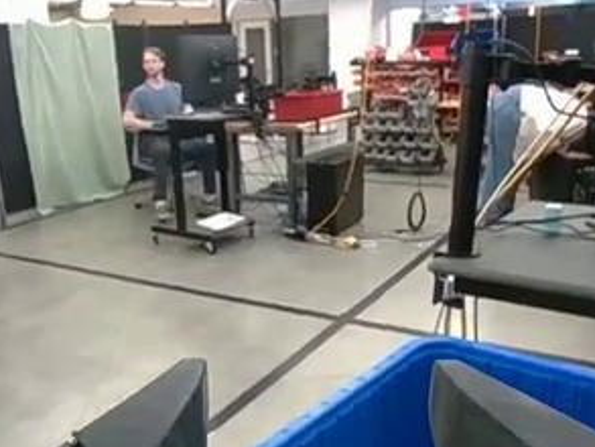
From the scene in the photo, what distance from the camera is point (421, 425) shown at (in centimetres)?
77.8

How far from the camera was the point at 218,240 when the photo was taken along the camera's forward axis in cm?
497.8

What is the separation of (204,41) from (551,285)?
376.7cm

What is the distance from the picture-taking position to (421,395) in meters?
0.771

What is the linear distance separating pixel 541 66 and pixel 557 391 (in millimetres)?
698

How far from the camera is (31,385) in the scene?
2906 mm

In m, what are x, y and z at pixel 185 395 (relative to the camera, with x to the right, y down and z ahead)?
(-0.015, 0.024, 0.088)

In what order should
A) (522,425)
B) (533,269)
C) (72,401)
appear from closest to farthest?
(522,425), (533,269), (72,401)

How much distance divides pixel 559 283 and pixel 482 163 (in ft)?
0.880

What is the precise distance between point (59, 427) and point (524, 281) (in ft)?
6.831

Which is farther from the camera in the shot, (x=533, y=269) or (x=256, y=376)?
(x=256, y=376)

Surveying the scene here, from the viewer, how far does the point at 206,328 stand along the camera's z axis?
11.408 feet

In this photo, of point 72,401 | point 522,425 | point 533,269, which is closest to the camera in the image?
point 522,425

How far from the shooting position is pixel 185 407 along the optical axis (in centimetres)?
8.4

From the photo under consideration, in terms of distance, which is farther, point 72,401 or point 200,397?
point 72,401

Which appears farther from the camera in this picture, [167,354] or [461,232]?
[167,354]

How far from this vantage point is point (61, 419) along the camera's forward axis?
8.552 feet

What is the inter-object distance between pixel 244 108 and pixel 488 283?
3708 millimetres

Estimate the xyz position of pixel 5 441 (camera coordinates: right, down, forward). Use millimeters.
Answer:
(-1147, 853, 2450)

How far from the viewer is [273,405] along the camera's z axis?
2730mm

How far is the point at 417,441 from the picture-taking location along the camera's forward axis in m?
0.776

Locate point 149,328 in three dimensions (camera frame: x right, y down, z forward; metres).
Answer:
(-0.806, 0.567, 3.491)

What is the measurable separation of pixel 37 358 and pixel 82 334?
0.308m
